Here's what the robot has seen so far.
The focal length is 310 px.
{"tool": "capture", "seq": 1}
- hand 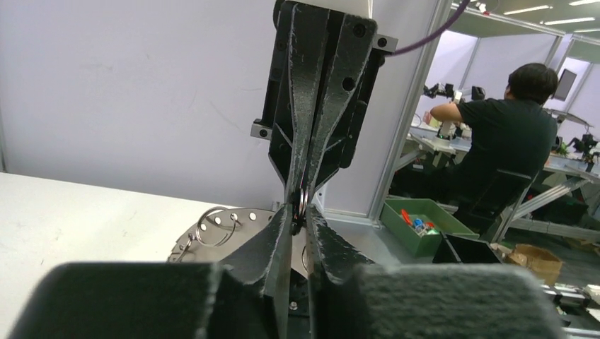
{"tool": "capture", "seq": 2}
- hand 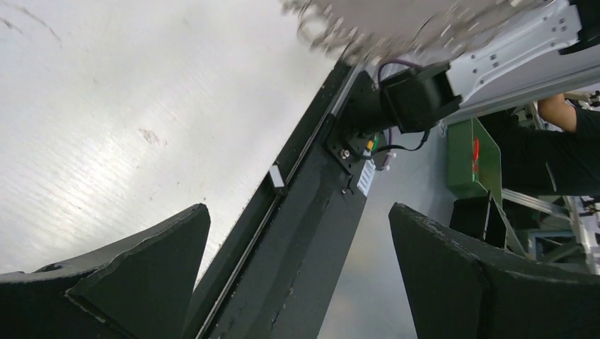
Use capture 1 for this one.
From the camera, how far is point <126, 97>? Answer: 0.75 metres
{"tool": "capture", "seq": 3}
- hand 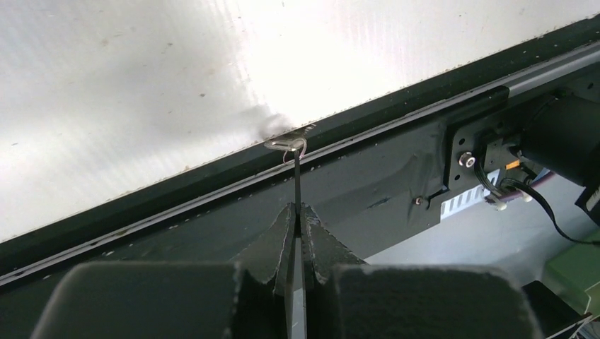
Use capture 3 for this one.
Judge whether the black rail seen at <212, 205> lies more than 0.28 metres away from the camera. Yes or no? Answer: No
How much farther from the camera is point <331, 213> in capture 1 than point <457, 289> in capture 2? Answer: 0.81 metres
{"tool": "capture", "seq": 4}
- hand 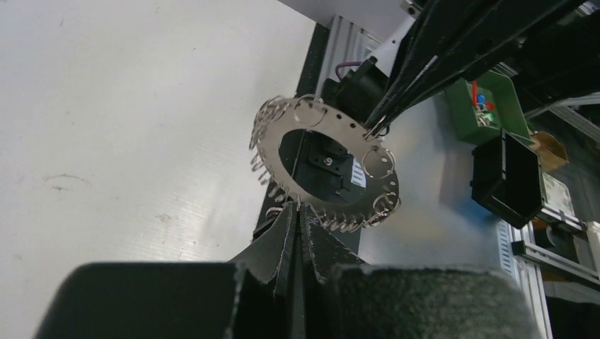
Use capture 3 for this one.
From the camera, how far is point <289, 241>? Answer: 0.10 metres
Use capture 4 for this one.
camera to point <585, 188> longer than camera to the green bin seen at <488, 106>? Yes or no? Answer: Yes
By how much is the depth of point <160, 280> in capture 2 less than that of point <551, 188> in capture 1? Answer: 2.76 metres
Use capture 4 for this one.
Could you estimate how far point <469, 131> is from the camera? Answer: 0.69 metres
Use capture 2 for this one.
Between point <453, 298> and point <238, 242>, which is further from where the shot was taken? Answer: Point <238, 242>
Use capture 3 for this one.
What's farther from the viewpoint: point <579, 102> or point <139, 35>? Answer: Point <579, 102>
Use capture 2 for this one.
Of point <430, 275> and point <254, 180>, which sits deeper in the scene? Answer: Point <254, 180>
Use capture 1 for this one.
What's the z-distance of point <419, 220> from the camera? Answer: 0.95 metres
